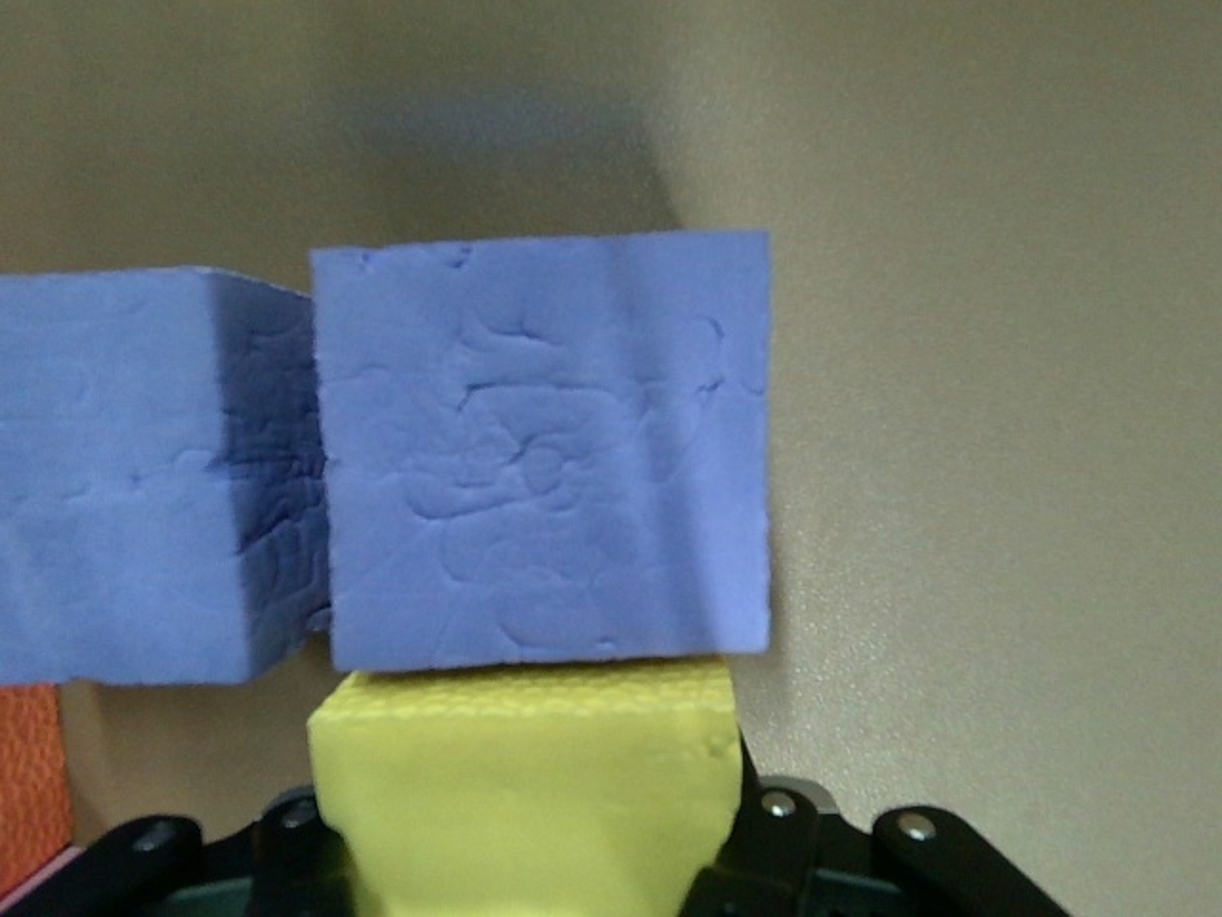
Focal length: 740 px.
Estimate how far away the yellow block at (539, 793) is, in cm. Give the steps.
Physical size ~ 5.9 cm
Endpoints: (320, 802), (738, 785)
Apparent size = sqrt((738 - 320)**2 + (802 - 785)**2) = 418 px
Depth = focal length * physical size / apparent size = 740 * 5.9 / 418 = 10.4 cm
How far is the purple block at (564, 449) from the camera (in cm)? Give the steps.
Physical size ~ 5.9 cm
Endpoints: (328, 461), (765, 439)
Apparent size = sqrt((765 - 328)**2 + (461 - 439)**2) = 438 px
Depth = focal length * physical size / apparent size = 740 * 5.9 / 438 = 10.0 cm
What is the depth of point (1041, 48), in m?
0.15
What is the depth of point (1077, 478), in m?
0.16
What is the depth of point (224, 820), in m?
0.17
